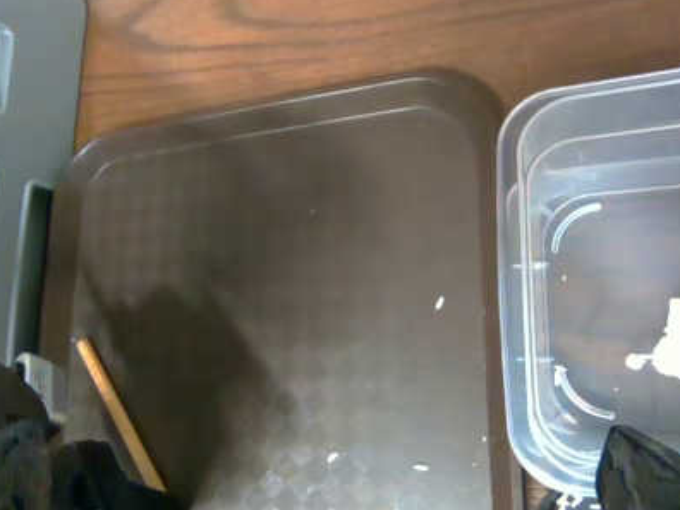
Need depth of the spot at pixel (157, 414) from the camera. Tell me briefly.
=> 33.7 cm from the camera.
Need depth of the spot at pixel (325, 479) from the camera. Tell me briefly.
=> 29.5 cm from the camera.
Need depth of the spot at pixel (227, 260) from the camera. Tell me briefly.
=> 34.1 cm from the camera.
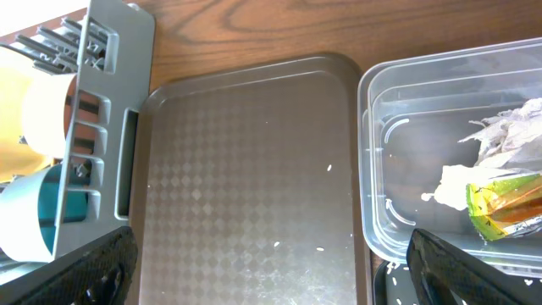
Need depth of the spot at pixel (47, 32) from the camera. Tell me briefly.
=> 39.1 cm from the camera.
Need depth of the spot at pixel (47, 94) from the camera. Tell me briefly.
=> 30.8 cm from the camera.
Need depth of the spot at pixel (342, 141) from the camera. Tell me briefly.
=> 29.0 cm from the camera.
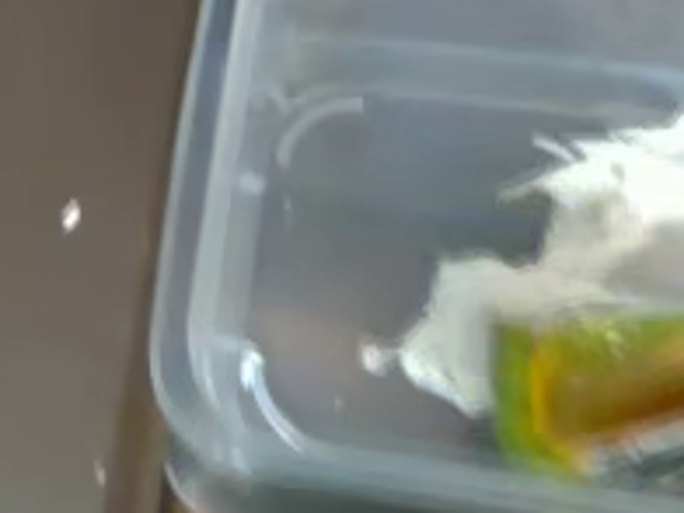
Need depth of the spot at pixel (539, 507) from the camera. Tell me briefly.
=> 28.2 cm from the camera.
Need depth of the spot at pixel (102, 162) from the camera. Tell me briefly.
=> 32.3 cm from the camera.
Need depth of the spot at pixel (61, 29) from the camera. Tell me briefly.
=> 33.3 cm from the camera.
